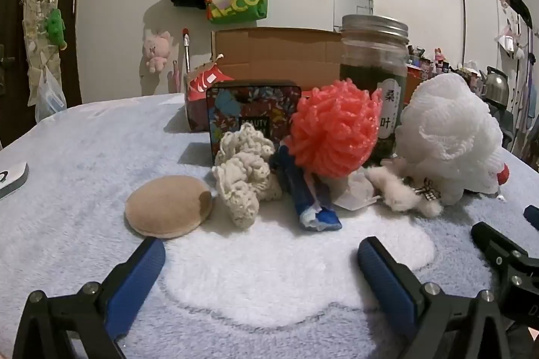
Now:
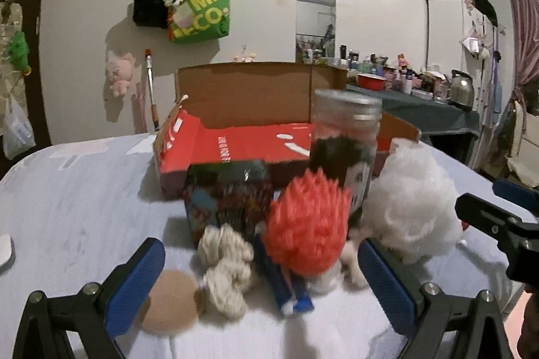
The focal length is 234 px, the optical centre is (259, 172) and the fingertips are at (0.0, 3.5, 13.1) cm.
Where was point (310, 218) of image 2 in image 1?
[337, 93]
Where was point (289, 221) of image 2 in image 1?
[314, 99]
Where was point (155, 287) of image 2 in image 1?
[157, 186]
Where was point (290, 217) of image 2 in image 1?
[315, 95]
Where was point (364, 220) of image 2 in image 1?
[397, 147]
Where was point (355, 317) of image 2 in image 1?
[392, 243]
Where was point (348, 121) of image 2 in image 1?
[375, 37]
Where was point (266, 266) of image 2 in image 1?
[288, 177]
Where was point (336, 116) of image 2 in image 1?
[362, 35]
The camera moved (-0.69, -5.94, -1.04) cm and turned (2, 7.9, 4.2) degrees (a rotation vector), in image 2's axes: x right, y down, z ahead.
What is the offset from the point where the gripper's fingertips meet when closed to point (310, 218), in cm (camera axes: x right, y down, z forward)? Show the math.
Match in image 1: (337, 93)
Lens distortion: small
Corrected for the turn = (337, 93) rotated by (-2, -7.9, -4.2) degrees = (297, 100)
Shift in y = 100 − 218 = -118 px
Pixels from centre = 100 − 172 = -72 px
Depth = (focal length × move down − pixels from centre × move ahead) / shift = (234 × (-5.94) − (-72) × (-1.04)) / (-118) = (-1389.96 − 74.88) / (-118) = -1464.84 / (-118) = 12.4 cm
Right of the camera = (x − centre x) × depth / focal length = (310 − 259) × 12.4 / 234 = 2.7 cm
Down from the camera = (y − centre y) × depth / focal length = (218 − 172) × 12.4 / 234 = 2.4 cm
Offset = (right, down, depth) − fingertips = (2.7, 2.4, 12.4) − (0.0, 3.5, 13.1) = (2.7, -1.1, -0.7) cm
Between the fingers? maybe
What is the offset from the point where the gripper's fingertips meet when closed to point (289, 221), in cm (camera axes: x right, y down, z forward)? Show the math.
Match in image 1: (314, 99)
Lens distortion: small
Corrected for the turn = (314, 99) rotated by (-2, -7.9, -4.2) degrees = (275, 107)
Shift in y = 107 − 221 = -114 px
Pixels from centre = 107 − 172 = -65 px
Depth = (focal length × move down − pixels from centre × move ahead) / shift = (234 × (-5.94) − (-65) × (-1.04)) / (-114) = (-1389.96 − 67.6) / (-114) = -1457.56 / (-114) = 12.8 cm
Right of the camera = (x − centre x) × depth / focal length = (289 − 259) × 12.8 / 234 = 1.6 cm
Down from the camera = (y − centre y) × depth / focal length = (221 − 172) × 12.8 / 234 = 2.7 cm
Offset = (right, down, depth) − fingertips = (1.6, 2.7, 12.8) − (0.0, 3.5, 13.1) = (1.6, -0.8, -0.3) cm
Between the fingers? yes
